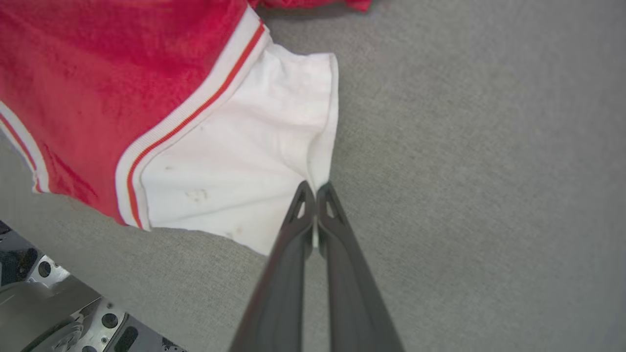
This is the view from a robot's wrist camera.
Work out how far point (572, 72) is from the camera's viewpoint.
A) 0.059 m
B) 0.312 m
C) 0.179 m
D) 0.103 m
C
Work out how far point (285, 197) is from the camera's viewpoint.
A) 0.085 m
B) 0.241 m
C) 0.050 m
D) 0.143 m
D
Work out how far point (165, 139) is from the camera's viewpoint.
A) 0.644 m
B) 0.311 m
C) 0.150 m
C
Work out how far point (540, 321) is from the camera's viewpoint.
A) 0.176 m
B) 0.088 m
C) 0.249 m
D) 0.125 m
A
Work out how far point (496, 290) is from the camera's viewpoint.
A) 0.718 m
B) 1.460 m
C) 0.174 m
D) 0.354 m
C
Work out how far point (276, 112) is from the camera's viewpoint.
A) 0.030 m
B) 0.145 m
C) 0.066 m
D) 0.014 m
B
